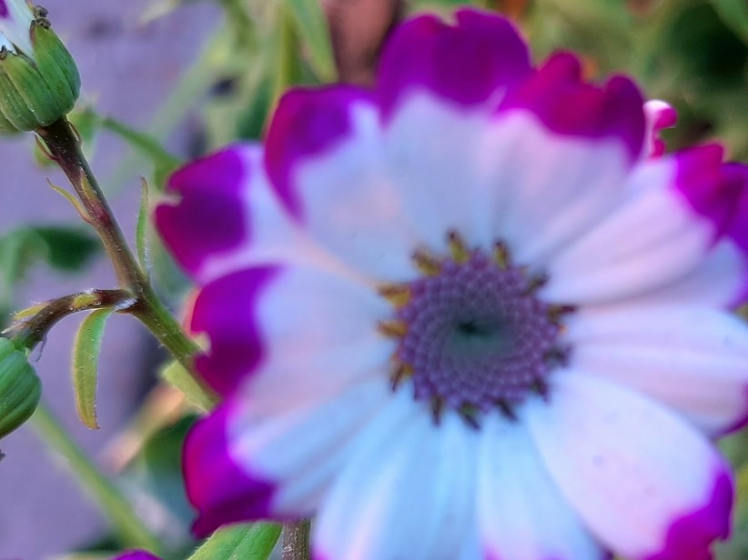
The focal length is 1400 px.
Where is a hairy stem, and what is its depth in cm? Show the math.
Location: (116, 244)
Endpoints: (49, 125), (207, 391)
Apparent size = √((207 - 49)² + (391 - 125)²) = 309 px
Actual size ≈ 2.1 cm
Distance = focal length · actual size / apparent size = 1400 · 2.1 / 309 = 9.5 cm
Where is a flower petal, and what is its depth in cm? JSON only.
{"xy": [393, 512], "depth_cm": 9.1}
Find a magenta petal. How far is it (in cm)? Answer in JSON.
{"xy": [453, 60], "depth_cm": 8.7}
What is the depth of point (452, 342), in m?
0.100
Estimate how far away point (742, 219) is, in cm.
9.4
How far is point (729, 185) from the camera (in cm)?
9.0
